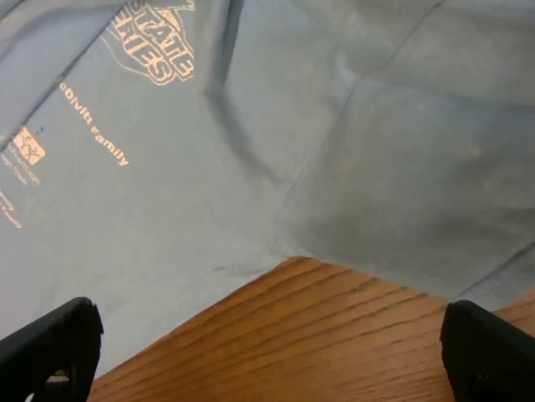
Prompt: I'm trying to aim at the grey garment near [374, 106] — tell me the sideways and up/down shift.
A. 2 inches to the left and 1 inch up
B. 2 inches to the right and 1 inch up
Response: B

Prompt: In the approach direction, what's the distance between the fingertips and the grey garment near [374, 106]?
A. 2 inches
B. 10 inches
C. 5 inches
Response: C

